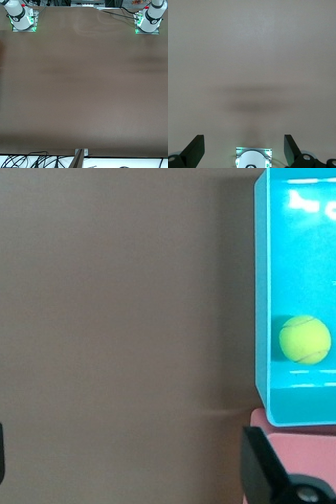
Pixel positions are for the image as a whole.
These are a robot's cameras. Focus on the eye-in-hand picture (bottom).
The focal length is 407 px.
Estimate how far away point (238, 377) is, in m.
0.581
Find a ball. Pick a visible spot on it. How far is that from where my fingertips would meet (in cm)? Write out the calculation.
Where the fingertips would meet: at (125, 435), depth ≈ 16.4 cm
Ball: at (304, 340), depth ≈ 52.8 cm
Forward = object depth − fingertip depth = 52.8 − 16.4 = 36.4 cm
Right of the fingertips ≈ 20.9 cm
Down from the fingertips ≈ 0.9 cm
Distance = √(forward² + right² + down²) = √(36.4² + 20.9² + 0.9²) = 42.0 cm
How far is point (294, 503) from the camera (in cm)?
10.1
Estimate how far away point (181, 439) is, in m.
0.592
